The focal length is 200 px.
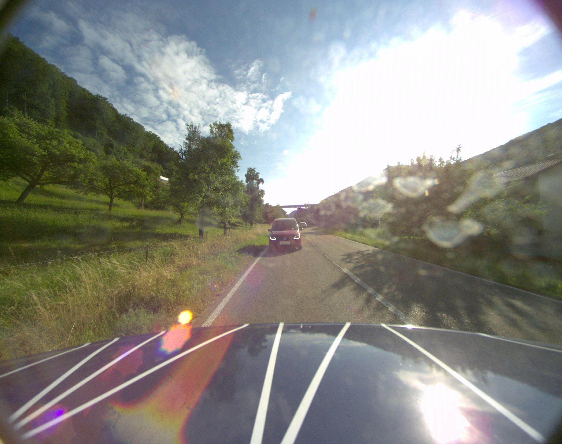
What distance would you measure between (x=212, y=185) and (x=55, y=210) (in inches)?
462

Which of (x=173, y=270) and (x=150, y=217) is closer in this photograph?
(x=173, y=270)

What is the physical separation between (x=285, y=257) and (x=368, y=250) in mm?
4490

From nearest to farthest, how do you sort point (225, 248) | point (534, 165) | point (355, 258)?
1. point (355, 258)
2. point (225, 248)
3. point (534, 165)

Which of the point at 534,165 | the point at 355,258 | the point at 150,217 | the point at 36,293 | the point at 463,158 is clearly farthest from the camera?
the point at 534,165

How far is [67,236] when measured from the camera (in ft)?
33.8

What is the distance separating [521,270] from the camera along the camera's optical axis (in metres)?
11.2

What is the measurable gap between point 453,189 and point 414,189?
1.96 metres

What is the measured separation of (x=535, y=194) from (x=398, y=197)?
2101 centimetres

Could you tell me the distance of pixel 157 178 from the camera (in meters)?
30.6

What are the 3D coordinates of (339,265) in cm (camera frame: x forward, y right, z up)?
(724, 211, -150)

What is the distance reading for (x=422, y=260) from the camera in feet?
24.6

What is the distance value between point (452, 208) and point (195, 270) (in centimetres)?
1226

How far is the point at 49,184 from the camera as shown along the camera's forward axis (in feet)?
48.2

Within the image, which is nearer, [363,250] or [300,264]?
[300,264]

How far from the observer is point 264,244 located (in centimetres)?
1412

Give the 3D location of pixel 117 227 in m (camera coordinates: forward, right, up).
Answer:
(13.40, -11.17, -0.19)

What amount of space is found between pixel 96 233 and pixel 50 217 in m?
3.82

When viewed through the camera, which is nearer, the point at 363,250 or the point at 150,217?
the point at 363,250

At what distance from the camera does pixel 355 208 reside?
3141 centimetres

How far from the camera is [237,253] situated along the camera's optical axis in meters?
9.78

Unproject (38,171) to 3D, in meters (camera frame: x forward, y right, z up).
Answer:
(15.07, -18.62, 4.03)

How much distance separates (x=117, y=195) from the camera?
19.4 m
